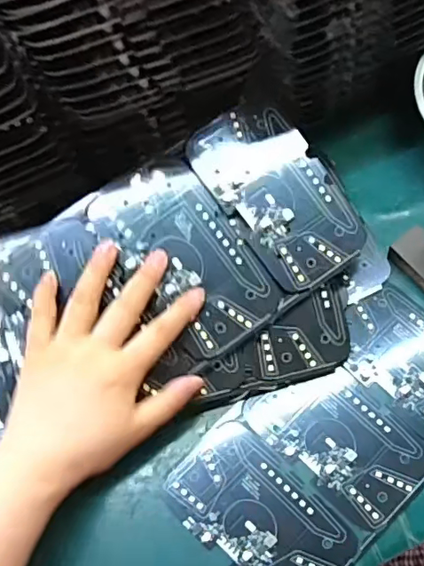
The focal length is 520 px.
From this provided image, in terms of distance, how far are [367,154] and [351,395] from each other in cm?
20.9

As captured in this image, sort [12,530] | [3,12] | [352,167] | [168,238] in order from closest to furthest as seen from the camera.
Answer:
[12,530], [3,12], [168,238], [352,167]

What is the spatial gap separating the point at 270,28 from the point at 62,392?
27.6 cm

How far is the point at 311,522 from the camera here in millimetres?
319

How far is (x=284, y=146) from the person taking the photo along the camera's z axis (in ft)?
1.317

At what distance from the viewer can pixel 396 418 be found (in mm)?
345

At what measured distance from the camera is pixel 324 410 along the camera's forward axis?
356 millimetres

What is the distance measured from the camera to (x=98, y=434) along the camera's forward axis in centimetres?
33.3

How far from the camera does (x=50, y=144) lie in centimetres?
40.6

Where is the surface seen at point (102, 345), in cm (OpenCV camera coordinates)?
(-6.8, 4.3, 34.9)

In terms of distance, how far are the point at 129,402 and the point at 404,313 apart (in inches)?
8.30

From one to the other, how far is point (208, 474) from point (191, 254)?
6.01 inches

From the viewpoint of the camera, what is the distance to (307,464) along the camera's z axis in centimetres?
33.9

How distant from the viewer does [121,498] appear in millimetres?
348

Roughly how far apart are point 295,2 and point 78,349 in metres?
0.260

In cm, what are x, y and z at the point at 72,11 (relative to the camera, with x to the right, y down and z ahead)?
(-7.0, -13.9, 35.2)

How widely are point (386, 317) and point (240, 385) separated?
0.123 metres

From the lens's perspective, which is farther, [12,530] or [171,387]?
[171,387]

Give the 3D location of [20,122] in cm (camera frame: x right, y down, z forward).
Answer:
(-11.4, -9.1, 39.0)

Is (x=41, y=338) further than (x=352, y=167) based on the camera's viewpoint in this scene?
No

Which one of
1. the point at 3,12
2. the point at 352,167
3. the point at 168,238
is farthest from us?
the point at 352,167

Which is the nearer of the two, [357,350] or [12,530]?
[12,530]

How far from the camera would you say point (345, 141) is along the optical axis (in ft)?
1.531
